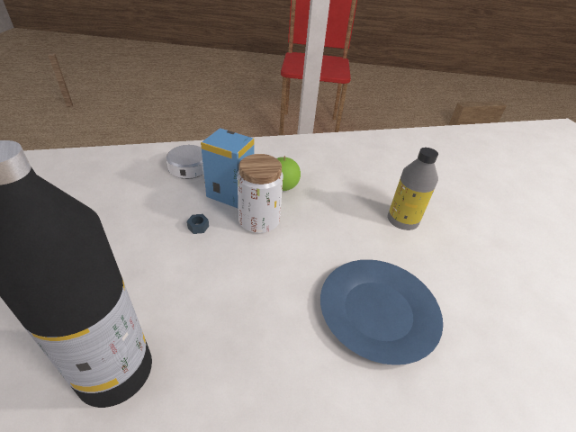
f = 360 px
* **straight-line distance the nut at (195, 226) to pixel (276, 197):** 14.9 cm
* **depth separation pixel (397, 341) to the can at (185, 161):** 23.3 cm
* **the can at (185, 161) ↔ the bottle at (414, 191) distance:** 44.3 cm
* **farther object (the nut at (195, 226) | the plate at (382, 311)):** the nut
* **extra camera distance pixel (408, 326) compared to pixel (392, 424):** 9.4 cm
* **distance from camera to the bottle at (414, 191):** 61.1 cm
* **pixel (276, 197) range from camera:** 59.2 cm
